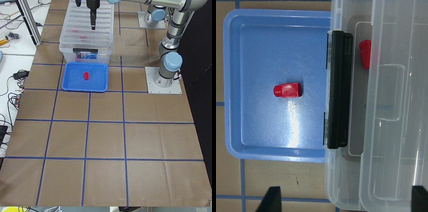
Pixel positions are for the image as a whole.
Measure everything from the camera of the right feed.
Is the breadth of the red block at pixel x=287, y=90 smaller than 0.5 in? No.
Give me the longest visible dimension of the red block at pixel x=287, y=90. Answer in inches. 2.4 in.
